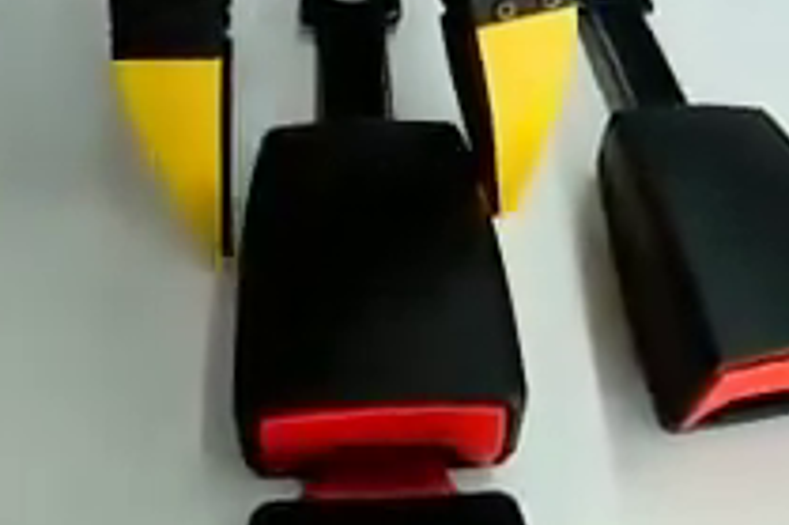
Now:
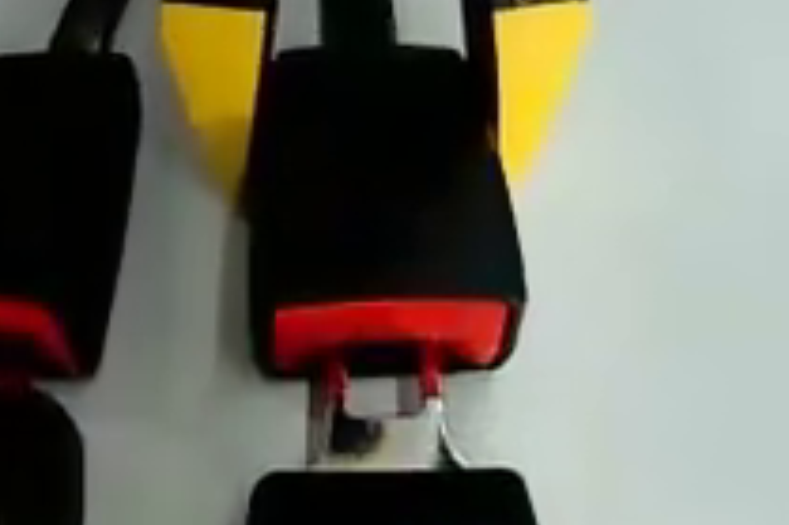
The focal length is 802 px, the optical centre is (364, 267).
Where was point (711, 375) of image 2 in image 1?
out of view
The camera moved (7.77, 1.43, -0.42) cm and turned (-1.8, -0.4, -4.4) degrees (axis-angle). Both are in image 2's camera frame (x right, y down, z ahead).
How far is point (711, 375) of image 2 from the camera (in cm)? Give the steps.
Same point in image 1: out of view, so can't triangulate
Depth by eye ~ 16.6 cm
